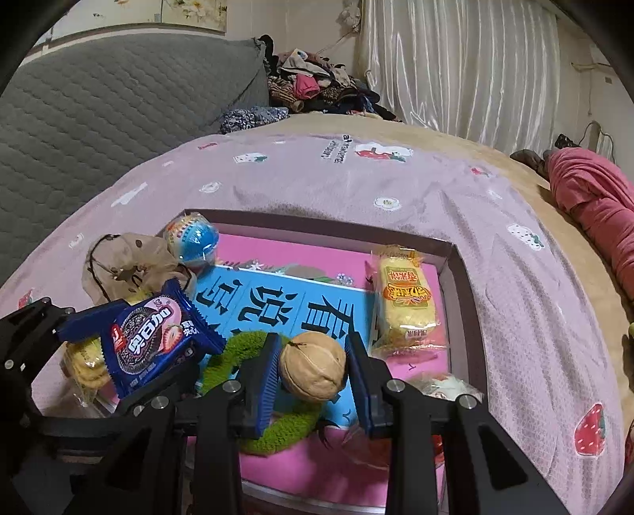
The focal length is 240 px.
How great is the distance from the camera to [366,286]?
20.5 centimetres

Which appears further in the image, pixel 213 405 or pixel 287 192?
pixel 287 192

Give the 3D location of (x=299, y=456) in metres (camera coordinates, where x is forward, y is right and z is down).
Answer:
(0.111, -0.009, 0.102)

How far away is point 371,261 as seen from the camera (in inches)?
8.84

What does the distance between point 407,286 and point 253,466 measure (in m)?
0.157

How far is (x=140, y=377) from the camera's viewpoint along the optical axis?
3.61 inches

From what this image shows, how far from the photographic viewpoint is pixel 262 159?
437 mm

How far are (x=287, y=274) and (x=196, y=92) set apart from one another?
99.8cm

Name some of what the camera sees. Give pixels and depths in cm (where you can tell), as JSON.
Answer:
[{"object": "yellow cake packet", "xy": [404, 301], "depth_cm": 15.8}, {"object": "green fuzzy ring", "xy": [245, 348]}, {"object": "walnut", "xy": [311, 366], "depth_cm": 9.6}, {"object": "pink printed bedspread", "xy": [396, 186], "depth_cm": 34.1}]

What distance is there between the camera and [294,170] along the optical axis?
0.382 m

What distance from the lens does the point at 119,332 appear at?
10.4cm

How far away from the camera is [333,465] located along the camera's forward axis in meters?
0.107

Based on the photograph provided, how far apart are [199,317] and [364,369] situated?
92 mm

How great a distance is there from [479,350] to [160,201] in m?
0.452

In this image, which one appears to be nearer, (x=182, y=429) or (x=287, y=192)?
(x=182, y=429)

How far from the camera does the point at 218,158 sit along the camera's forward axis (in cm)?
46.0

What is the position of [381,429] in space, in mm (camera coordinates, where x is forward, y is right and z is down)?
(63, 21, 47)

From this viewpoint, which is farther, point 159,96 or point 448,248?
point 159,96
